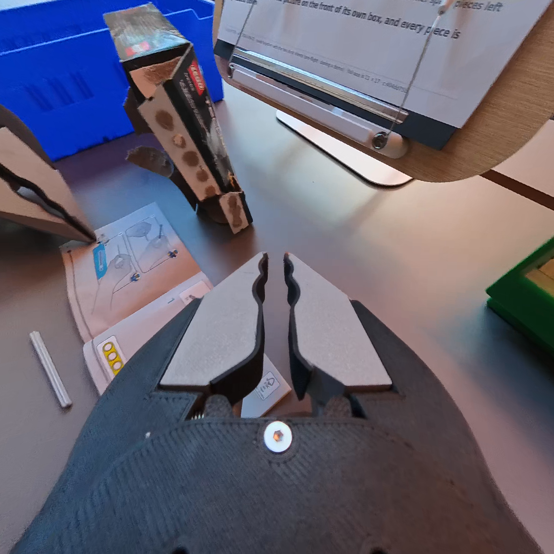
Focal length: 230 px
Judging by eye, the surface at (77, 331) is 182 mm from the camera.
Ranking the surface at (75, 441) and the surface at (360, 86) by depth, the farther comes out as the surface at (360, 86).
The range from the camera to the surface at (336, 364) is 70 mm.
Of the surface at (1, 527) and the surface at (430, 23), the camera is farther from the surface at (430, 23).
The segment joining the surface at (336, 364) and the surface at (430, 23) has a length of 226 mm.
In the real scene, the surface at (360, 86) and the surface at (417, 231) are separated by 133 mm, point to point.
From the lens, the surface at (417, 231) is about 220 mm away.
Measured in 3D, the distance from the surface at (1, 527) to the surface at (77, 331) is 108 mm.
